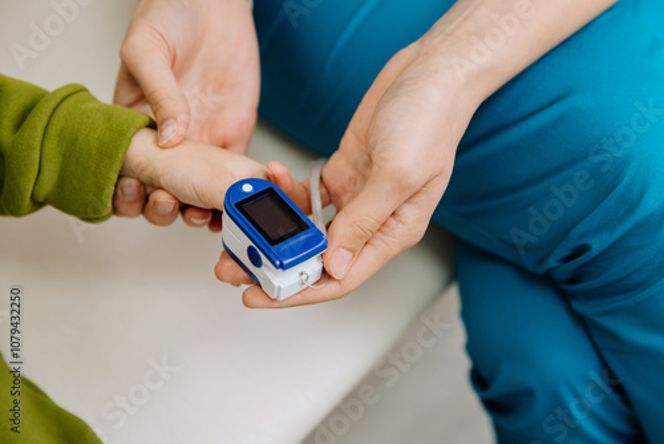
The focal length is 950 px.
What depth would a depth sensor at the camera report for the blue oximeter casing at 271,238? In cm, please. Round it. Digits only. -> 40
How far is the blue oximeter casing at 271,238 to the point at 521,204? In cm, please. Round it. Digits only. -> 13
Tell me the distance from the viewpoint to the point at 586,342. In cm, please. Round it. Digits only. -> 47
